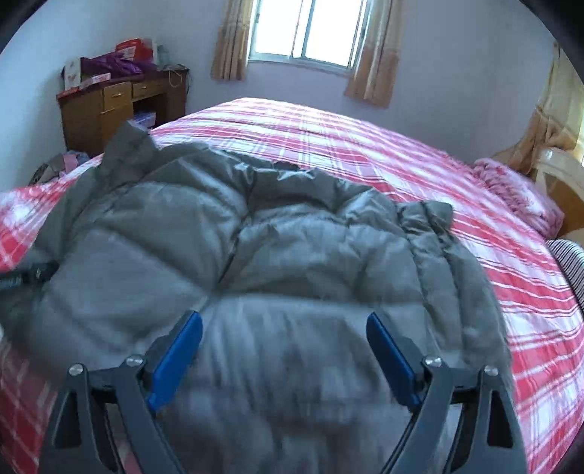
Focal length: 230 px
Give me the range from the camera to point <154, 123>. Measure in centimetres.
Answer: That's 154.4 cm.
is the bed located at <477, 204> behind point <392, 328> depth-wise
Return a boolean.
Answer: true
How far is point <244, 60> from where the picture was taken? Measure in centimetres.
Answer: About 154.7 cm from the camera.
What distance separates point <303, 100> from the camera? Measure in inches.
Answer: Roughly 71.8 in from the viewpoint.
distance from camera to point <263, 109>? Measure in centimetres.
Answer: Somewhere near 86.4 cm.
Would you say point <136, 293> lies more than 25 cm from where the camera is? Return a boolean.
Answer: false
